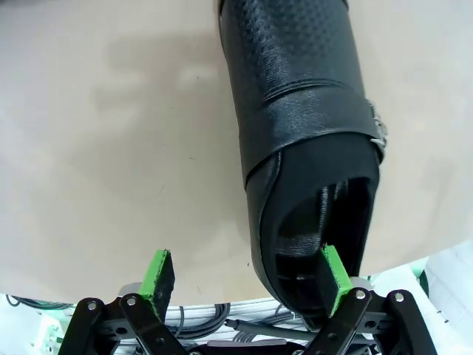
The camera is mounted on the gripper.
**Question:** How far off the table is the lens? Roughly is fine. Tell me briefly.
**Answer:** The camera is at 18 centimeters.

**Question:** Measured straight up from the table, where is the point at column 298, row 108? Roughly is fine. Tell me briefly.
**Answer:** Its height is 8 centimeters.

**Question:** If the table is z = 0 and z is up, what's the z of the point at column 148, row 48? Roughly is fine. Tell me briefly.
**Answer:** Its height is 0 centimeters.

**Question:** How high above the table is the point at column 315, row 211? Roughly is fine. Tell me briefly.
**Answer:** It's 8 centimeters up.

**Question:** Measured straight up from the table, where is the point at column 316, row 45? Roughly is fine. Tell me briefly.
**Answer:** Its height is 6 centimeters.

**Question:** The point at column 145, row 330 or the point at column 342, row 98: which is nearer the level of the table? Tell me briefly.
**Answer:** It's the point at column 342, row 98.

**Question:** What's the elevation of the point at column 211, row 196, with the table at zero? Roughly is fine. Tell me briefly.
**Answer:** Its height is 0 centimeters.

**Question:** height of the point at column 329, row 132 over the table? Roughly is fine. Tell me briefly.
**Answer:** Its height is 9 centimeters.

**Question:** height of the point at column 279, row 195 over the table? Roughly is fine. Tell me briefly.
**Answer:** It's 9 centimeters up.

